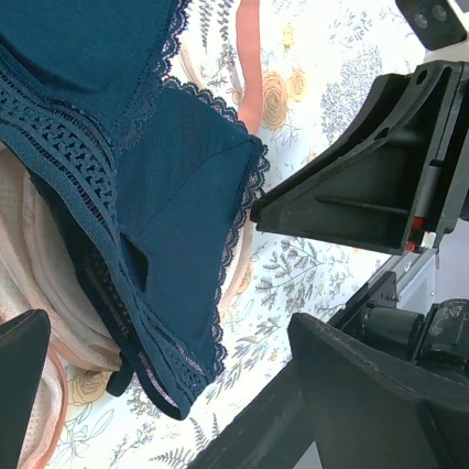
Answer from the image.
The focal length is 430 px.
> On a centred gripper, which side is a bumper pad against the floral table cover at <120, 451> least needed, right or left?
right
> If the image were mistakenly rotated a full 360 degrees, which side of centre would the small dark navy fabric bra at <148, 171> land on, right or left?
left
> In a list sorted by increasing x-coordinate, would an object exactly at the image centre come before or after the floral table cover at <120, 451>?
after
